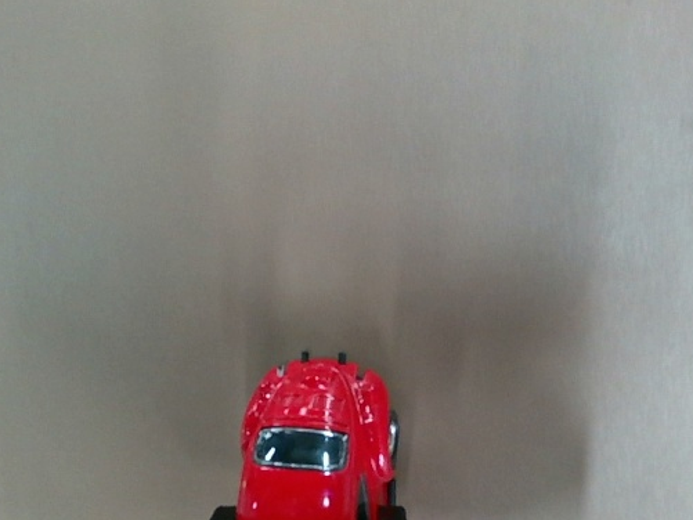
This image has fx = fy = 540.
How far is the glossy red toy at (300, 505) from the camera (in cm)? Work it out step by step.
Actual span ≈ 3.8 cm
Edge pixels: (238, 502), (377, 510)
Apparent span = √((377 − 238)² + (510 − 502)²) = 139 px
Depth = focal length × actual span / apparent span = 540 × 3.8 / 139 = 14.8 cm
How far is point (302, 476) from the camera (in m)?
0.136
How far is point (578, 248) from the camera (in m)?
0.145
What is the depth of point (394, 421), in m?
0.165
